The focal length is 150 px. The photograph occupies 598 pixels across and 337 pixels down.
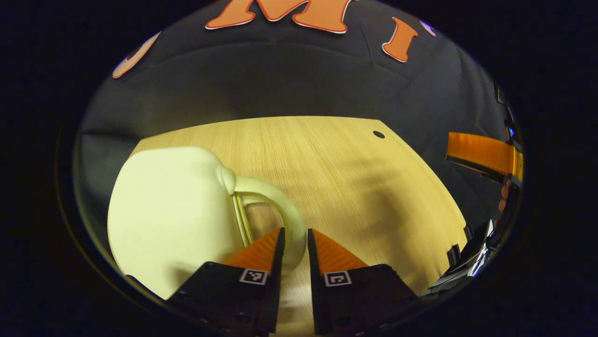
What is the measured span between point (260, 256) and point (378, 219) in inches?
11.36

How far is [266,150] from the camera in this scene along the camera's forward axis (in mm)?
400

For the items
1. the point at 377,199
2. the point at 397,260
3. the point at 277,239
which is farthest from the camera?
the point at 377,199

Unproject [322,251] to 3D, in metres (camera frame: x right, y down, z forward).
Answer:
(0.020, 0.074, 0.105)

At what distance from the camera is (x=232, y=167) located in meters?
0.34

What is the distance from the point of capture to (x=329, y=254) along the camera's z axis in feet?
0.32

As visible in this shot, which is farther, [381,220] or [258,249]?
[381,220]

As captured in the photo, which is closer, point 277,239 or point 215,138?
point 277,239

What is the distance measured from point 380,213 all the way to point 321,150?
25.1 cm

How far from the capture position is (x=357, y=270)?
0.223ft

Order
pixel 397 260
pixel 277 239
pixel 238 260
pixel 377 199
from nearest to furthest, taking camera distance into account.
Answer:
pixel 238 260 → pixel 277 239 → pixel 397 260 → pixel 377 199

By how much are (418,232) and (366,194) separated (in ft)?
0.65

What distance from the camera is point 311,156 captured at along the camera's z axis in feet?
1.31

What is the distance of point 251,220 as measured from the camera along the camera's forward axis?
26.2 cm

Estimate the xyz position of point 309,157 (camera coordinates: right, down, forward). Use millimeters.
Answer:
(30, -41, 397)

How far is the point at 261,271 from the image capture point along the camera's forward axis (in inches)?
2.73

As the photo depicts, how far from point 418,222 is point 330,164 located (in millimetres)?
313

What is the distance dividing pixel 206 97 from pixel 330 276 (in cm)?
52.2

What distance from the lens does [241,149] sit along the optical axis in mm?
386

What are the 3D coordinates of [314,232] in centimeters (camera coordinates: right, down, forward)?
(1.6, 7.2, 14.3)

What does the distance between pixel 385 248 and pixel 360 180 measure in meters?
0.20

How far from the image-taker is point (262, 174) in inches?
13.53

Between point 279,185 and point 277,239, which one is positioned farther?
point 279,185
